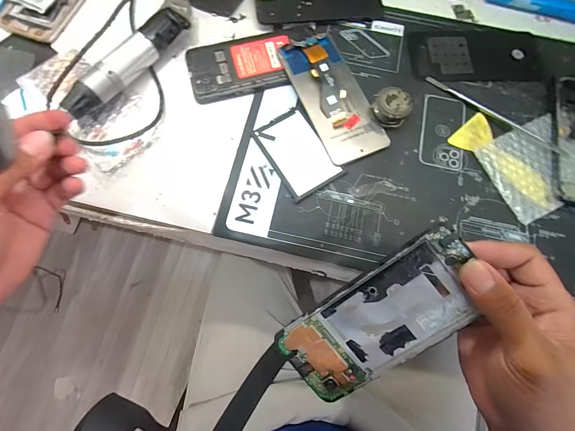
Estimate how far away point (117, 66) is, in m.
0.30
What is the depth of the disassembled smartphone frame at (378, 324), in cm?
22.0
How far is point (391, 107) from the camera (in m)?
0.31
